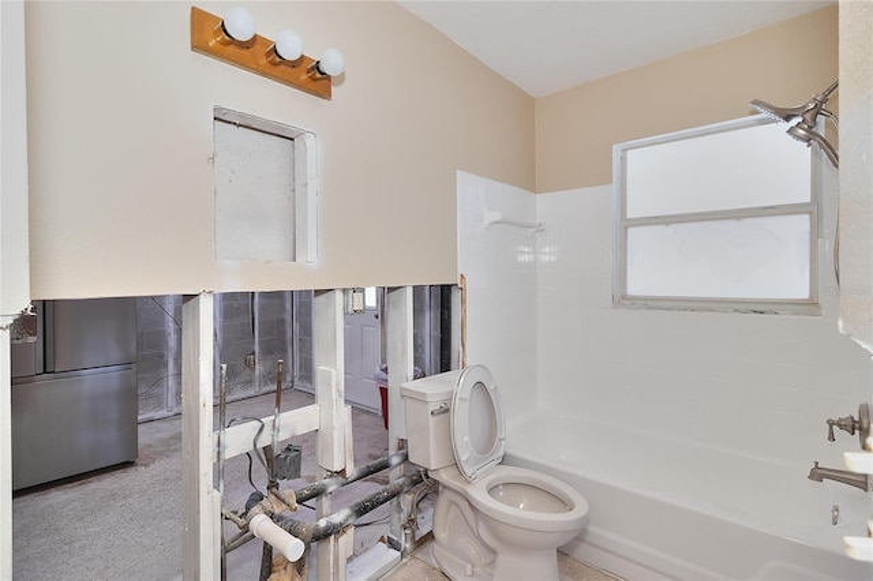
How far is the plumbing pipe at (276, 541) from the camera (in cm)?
131.6
